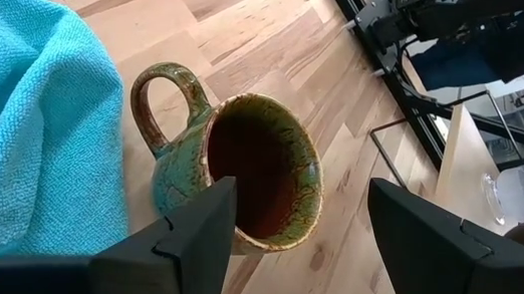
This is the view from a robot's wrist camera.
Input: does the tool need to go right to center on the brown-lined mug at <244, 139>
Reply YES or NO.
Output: NO.
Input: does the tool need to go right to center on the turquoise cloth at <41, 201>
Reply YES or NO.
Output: NO.
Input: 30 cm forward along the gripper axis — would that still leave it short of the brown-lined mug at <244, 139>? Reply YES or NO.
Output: NO.
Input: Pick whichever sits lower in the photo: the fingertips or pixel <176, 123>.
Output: The fingertips.
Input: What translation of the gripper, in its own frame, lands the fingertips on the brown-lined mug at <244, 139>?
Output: 3.8 cm to the left, 3.5 cm down, 14.6 cm forward.
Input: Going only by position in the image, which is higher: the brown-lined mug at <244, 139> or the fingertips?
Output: The brown-lined mug at <244, 139>.
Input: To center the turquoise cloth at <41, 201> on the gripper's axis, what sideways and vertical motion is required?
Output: 15.6 cm to the left, 4.9 cm down.
